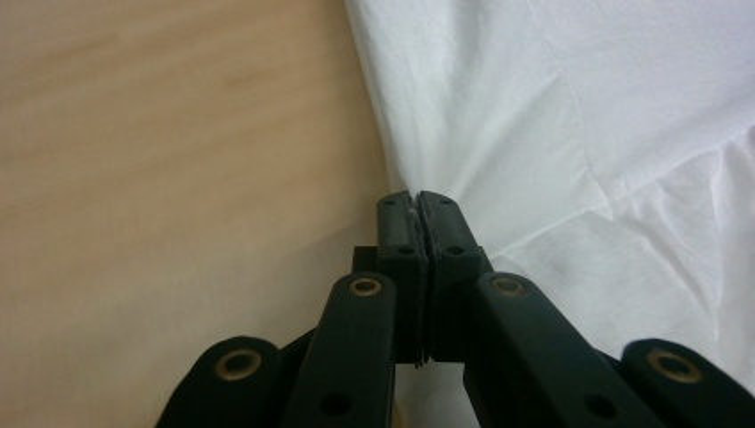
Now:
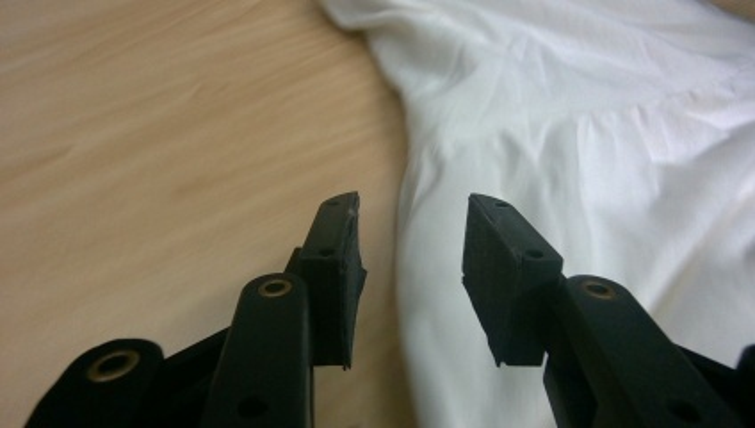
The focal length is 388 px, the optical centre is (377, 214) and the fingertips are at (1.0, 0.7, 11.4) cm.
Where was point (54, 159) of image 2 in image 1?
[101, 44]
